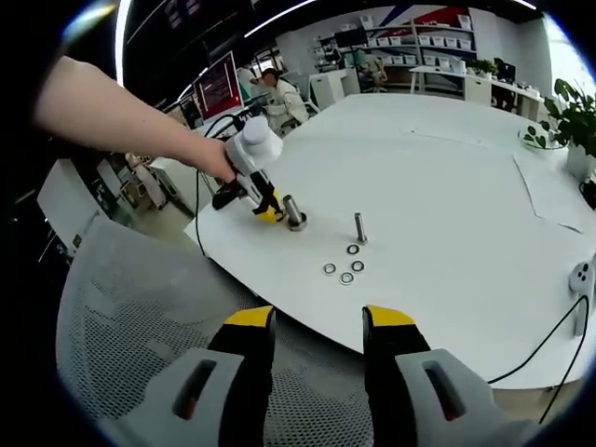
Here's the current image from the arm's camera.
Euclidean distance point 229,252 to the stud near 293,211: 16.5 cm
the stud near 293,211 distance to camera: 33.6 cm
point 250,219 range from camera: 43.0 cm
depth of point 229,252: 37.7 cm
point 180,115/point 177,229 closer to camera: Point 177,229
